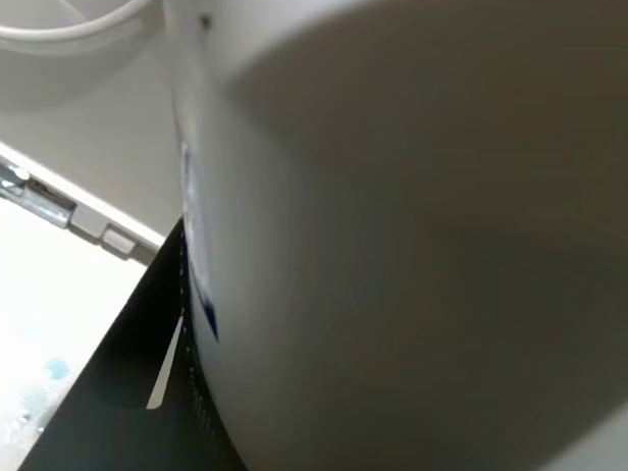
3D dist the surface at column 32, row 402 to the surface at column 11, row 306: 0.06 m.
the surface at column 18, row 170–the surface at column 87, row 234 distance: 0.06 m.
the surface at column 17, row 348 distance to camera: 0.37 m.
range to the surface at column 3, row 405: 0.36 m.
